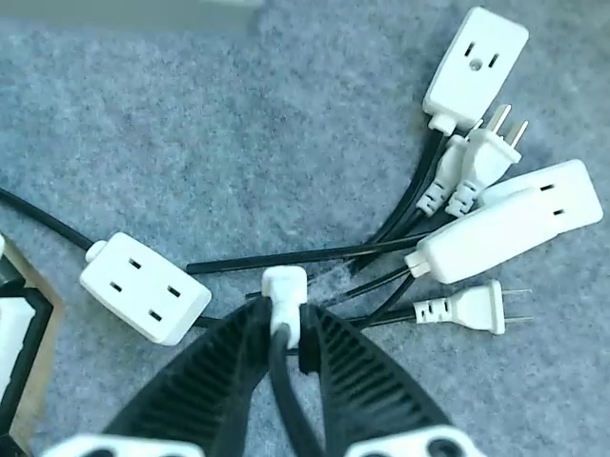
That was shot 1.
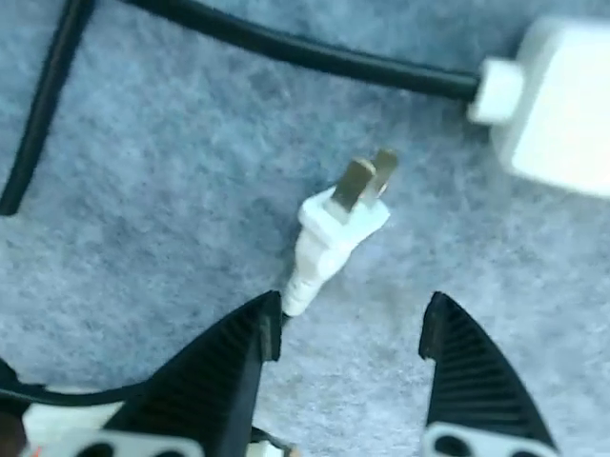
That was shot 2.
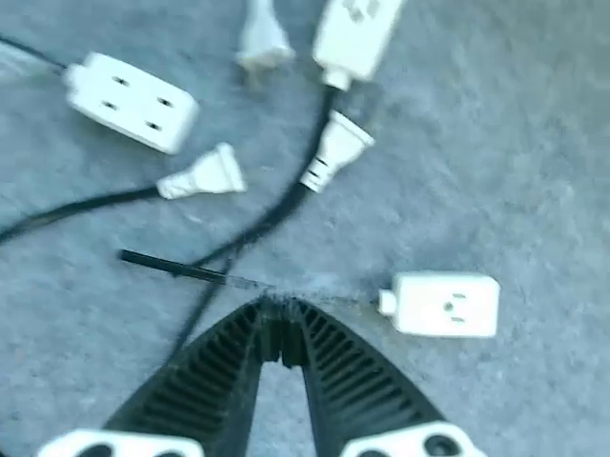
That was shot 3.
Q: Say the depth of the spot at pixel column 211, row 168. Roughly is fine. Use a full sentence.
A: The camera sees the spot at pixel column 211, row 168 at a depth of 211 mm.
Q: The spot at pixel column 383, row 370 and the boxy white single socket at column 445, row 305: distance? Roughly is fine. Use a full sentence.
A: The Euclidean distance from the spot at pixel column 383, row 370 to the boxy white single socket at column 445, row 305 measures 123 mm.
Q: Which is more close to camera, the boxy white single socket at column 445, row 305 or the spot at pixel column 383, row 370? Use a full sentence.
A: Of the spot at pixel column 383, row 370 and the boxy white single socket at column 445, row 305, the one nearer the lens is the spot at pixel column 383, row 370.
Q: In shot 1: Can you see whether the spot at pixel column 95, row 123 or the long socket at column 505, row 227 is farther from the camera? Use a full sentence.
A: Between the long socket at column 505, row 227 and the spot at pixel column 95, row 123, the one that lies farther from the camera is the spot at pixel column 95, row 123.
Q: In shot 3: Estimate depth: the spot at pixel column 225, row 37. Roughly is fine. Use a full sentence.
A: Looking through the camera, the spot at pixel column 225, row 37 is about 217 mm away.
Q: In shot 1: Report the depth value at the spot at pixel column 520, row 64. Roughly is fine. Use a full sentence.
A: The camera is separated from the spot at pixel column 520, row 64 by 217 mm.
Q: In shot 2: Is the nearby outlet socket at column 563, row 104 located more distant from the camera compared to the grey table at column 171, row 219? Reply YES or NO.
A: NO
